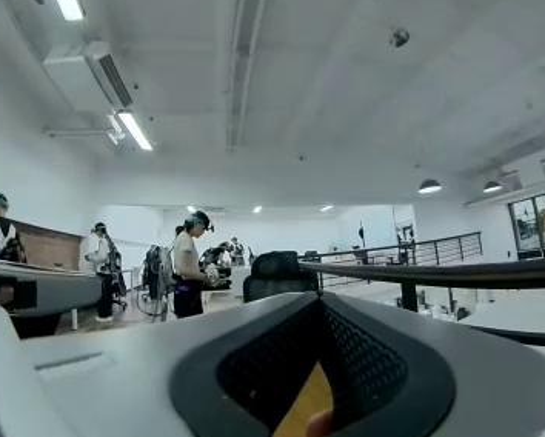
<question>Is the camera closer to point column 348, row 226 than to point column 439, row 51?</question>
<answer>No</answer>
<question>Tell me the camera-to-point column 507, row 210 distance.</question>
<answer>Roughly 4.30m</answer>
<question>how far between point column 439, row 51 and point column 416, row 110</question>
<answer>Roughly 1.23m</answer>
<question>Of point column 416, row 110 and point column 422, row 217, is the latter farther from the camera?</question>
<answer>Yes</answer>
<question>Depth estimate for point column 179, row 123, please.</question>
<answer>Roughly 3.79m</answer>
